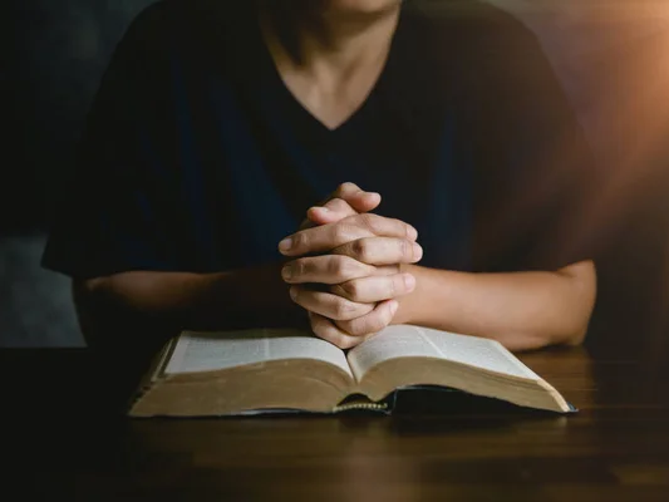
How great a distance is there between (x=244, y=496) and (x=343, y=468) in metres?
0.08

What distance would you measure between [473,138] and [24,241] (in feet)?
2.86

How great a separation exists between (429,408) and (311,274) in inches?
8.5

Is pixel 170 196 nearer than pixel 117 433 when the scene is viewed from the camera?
No

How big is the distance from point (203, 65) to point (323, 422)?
0.84 metres

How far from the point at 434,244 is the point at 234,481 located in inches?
34.4

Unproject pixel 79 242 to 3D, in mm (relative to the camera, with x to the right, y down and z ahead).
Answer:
(-414, -13, 1131)

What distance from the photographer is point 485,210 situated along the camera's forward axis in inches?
51.4

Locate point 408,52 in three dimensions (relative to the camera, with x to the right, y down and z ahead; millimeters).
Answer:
(140, -375, 1298)

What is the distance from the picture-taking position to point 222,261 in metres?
1.28

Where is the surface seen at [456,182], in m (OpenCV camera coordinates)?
(0.23, -0.13, 1.31)

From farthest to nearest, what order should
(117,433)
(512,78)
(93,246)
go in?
(512,78) > (93,246) > (117,433)

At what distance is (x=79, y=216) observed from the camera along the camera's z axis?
1161mm

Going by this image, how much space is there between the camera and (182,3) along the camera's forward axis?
1.31 meters

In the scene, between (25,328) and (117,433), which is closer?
(117,433)

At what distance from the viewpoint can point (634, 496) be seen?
0.46 m

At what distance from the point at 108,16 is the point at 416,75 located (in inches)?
23.7

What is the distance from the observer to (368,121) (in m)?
1.26

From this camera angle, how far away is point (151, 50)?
1261mm

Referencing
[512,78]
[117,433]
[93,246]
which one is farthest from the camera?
[512,78]

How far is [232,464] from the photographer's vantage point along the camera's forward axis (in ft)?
1.68

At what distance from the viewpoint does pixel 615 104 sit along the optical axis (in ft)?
4.47
